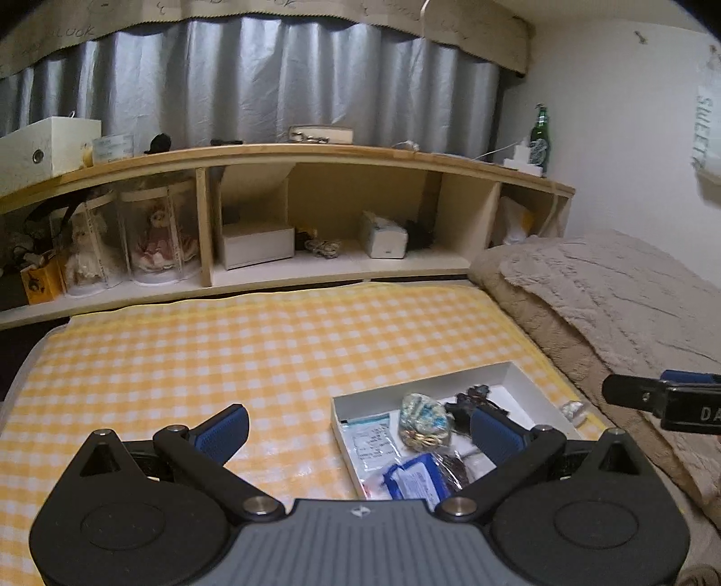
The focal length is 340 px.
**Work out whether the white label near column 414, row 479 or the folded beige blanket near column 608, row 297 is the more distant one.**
The folded beige blanket.

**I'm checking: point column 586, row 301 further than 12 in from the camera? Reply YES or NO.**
YES.

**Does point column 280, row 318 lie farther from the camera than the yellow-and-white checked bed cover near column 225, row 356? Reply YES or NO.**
YES.

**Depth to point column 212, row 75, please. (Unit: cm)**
Approx. 62.9 cm.

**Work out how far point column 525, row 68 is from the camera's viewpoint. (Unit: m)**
Approx. 0.841 m.

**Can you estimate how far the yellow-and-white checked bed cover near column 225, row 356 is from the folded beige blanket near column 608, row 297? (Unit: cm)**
Approx. 72.0 cm.

